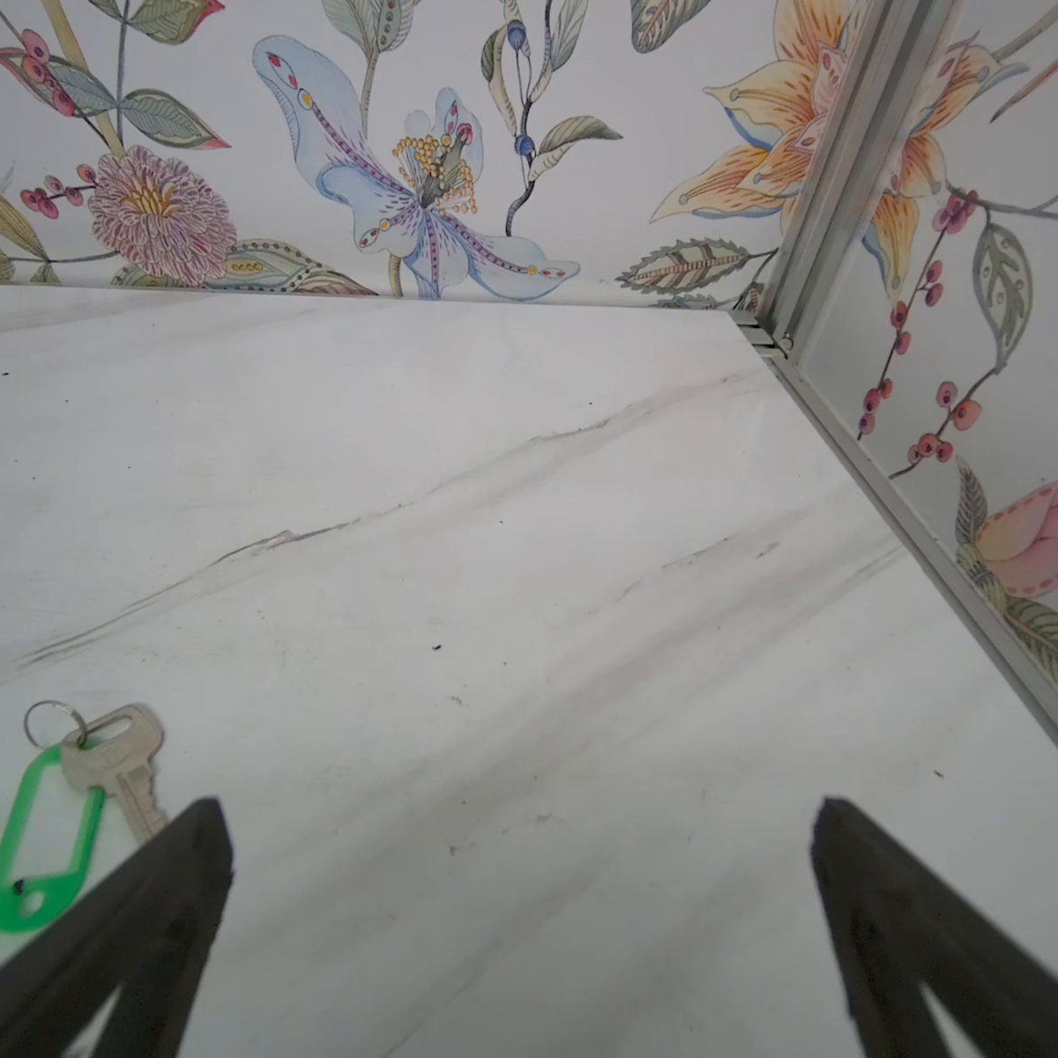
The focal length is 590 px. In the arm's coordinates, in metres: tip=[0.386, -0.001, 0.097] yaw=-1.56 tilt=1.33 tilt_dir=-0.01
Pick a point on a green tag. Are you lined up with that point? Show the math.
Green tag: pixel (6, 897)
Going straight down, the gripper lands at: (479, 989)
Offset right in the image ≈ -0.125 m
Offset up in the image ≈ 0.016 m
Image right, in the arm's axes = (cos(yaw), sin(yaw)) = (cos(-1.56), sin(-1.56)) = (0.011, -1.000)
Image up, in the arm's axes = (-sin(yaw), cos(yaw)) = (1.000, 0.011)
Move = offset right × image right + offset up × image up = -0.125 × (0.011, -1.000) + 0.016 × (1.000, 0.011) = (0.015, 0.125) m
Target = tip + move = (0.386, -0.001) + (0.015, 0.125) = (0.401, 0.124) m
Length of the move = √(0.015² + 0.125²) = 0.126 m
Lined up (within 0.02 m)? 0.126 ≥ 0.02, so no
